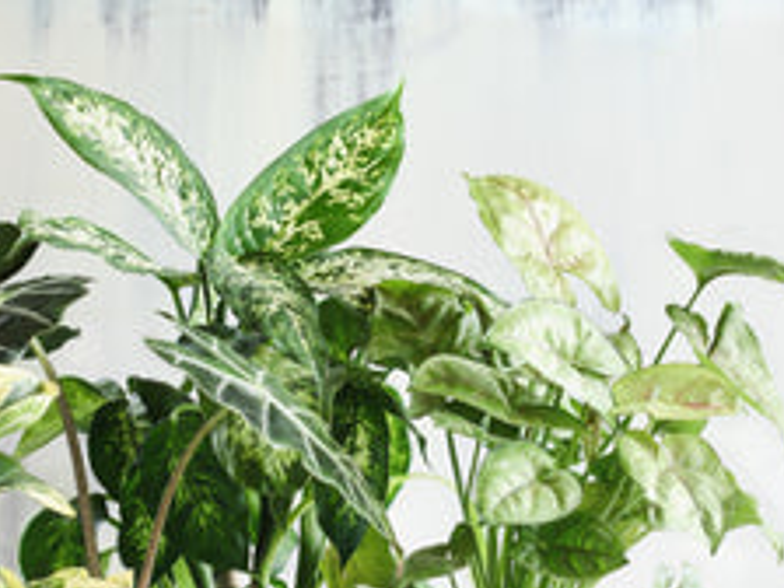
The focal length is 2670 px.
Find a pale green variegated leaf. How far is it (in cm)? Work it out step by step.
Location: (271, 414)
Edge pixels: (148, 341), (390, 526)
Apparent size = sqrt((390 - 148)^2 + (526 - 341)^2) = 305 px
Actual size: about 14.0 cm
Distance = focal length * actual size / apparent size = 2670 * 14.0 / 305 = 122.6 cm
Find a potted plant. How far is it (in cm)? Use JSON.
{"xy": [218, 491], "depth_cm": 138.1}
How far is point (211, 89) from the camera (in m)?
1.67
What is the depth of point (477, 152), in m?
1.68
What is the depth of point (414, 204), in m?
1.68
